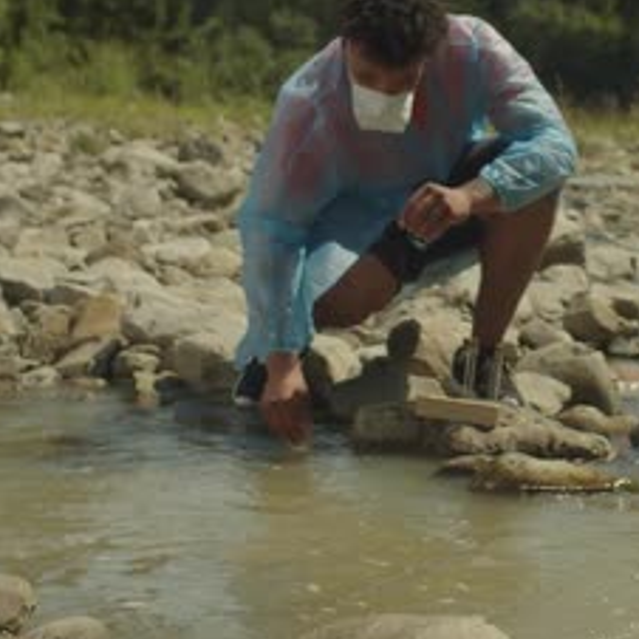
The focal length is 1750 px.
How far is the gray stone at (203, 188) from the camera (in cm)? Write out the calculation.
Endpoints: (171, 173), (243, 191)
Real span ≈ 32.1 cm
Span in the image = √((243 − 171)² + (191 − 173)²) = 74 px
Depth = focal length × real span / span in the image = 1750 × 32.1 / 74 = 759.1 cm
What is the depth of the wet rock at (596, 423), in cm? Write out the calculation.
Endpoints: (560, 412), (632, 430)
Real span ≈ 17.8 cm
Span in the image = √((632 − 560)² + (430 − 412)²) = 74 px
Depth = focal length × real span / span in the image = 1750 × 17.8 / 74 = 420.9 cm
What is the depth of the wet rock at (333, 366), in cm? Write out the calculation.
Endpoints: (303, 363), (363, 363)
Real span ≈ 14.8 cm
Span in the image = 363 − 303 = 60 px
Depth = focal length × real span / span in the image = 1750 × 14.8 / 60 = 431.7 cm
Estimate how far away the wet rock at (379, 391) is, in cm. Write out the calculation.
Endpoints: (332, 413), (441, 381)
Real span ≈ 27.4 cm
Span in the image = √((441 − 332)² + (413 − 381)²) = 114 px
Depth = focal length × real span / span in the image = 1750 × 27.4 / 114 = 420.6 cm
